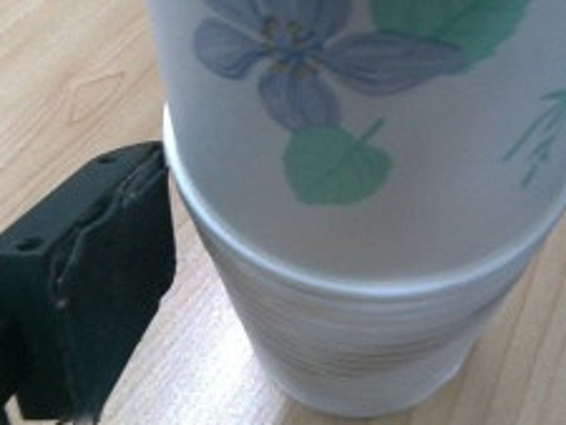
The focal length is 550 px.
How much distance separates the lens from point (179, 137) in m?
0.076

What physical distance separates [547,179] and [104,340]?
0.212ft

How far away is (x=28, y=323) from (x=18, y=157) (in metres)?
0.164

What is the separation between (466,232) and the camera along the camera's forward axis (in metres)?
0.066

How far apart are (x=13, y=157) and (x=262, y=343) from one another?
15.1cm

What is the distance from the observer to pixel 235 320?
179mm

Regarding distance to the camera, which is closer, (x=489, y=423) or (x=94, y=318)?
(x=94, y=318)

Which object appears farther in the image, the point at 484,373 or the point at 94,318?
the point at 484,373

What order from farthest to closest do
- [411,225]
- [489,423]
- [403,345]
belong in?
1. [489,423]
2. [403,345]
3. [411,225]

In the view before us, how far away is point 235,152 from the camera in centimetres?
6.4

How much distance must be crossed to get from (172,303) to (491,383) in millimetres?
103

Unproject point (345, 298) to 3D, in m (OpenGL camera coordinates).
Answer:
(0.009, -0.011, -0.074)

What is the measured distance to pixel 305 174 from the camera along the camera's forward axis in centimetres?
6.1

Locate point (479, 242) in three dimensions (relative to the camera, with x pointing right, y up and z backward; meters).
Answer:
(0.025, -0.004, -0.068)

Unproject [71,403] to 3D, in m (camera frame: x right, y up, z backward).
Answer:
(-0.028, -0.025, -0.078)

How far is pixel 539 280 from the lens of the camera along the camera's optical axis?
17.5 centimetres

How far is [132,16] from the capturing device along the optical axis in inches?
10.06

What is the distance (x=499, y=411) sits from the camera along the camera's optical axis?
15.7 centimetres

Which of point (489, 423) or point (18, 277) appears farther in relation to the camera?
point (489, 423)

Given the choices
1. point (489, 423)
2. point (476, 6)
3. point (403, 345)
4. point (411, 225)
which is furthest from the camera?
point (489, 423)

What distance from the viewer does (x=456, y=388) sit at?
161 millimetres

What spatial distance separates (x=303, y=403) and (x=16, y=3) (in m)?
0.226
